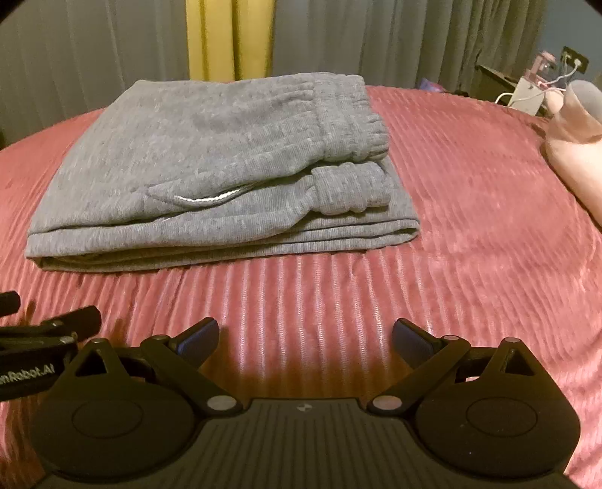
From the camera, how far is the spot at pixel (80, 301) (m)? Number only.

0.171

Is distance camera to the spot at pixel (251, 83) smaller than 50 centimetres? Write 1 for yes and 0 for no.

1

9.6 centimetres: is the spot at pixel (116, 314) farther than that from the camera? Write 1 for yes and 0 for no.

1

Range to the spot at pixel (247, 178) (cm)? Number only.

17.8

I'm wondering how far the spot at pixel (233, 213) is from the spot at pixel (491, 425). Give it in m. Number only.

0.178

